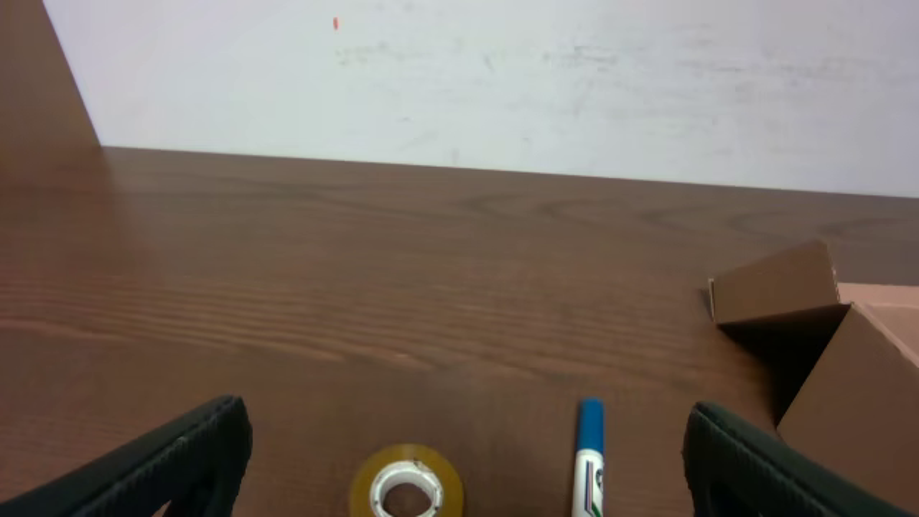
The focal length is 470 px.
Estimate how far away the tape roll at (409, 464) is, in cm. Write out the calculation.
Actual size: about 5.3 cm
Opposite edges: (353, 480), (460, 480)
Size in the image = 460 - 353 = 107 px
Depth = focal length * actual size / size in the image = 470 * 5.3 / 107 = 23.3 cm
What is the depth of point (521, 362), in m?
0.326
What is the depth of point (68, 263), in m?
0.413
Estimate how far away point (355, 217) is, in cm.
49.3
